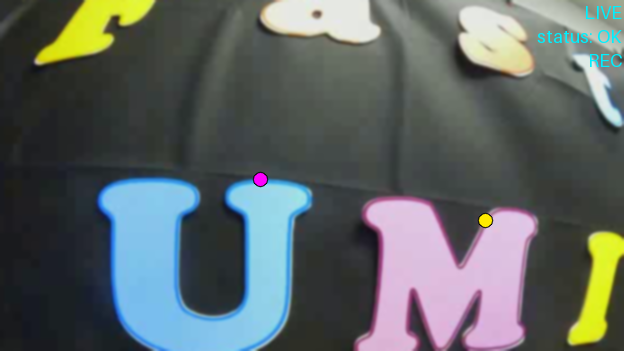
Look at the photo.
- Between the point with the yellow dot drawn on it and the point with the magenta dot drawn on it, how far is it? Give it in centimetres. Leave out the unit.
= 42.8
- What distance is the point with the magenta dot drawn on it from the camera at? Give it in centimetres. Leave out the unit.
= 57.4
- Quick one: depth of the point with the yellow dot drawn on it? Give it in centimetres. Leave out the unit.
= 62.1
